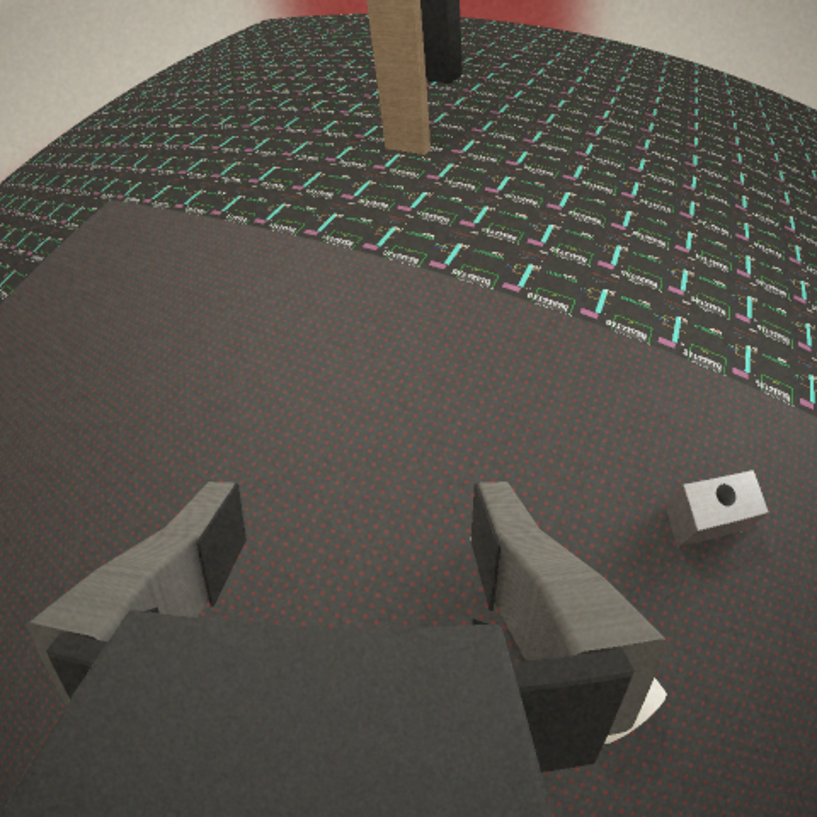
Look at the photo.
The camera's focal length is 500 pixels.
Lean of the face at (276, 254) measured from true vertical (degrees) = 90 degrees
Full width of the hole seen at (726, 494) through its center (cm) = 1.8 centimeters
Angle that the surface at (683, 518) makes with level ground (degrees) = 89 degrees
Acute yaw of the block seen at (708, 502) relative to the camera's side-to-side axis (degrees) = 5 degrees
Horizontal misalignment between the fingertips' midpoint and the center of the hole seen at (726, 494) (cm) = 25.0 centimeters
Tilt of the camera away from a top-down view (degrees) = 33 degrees
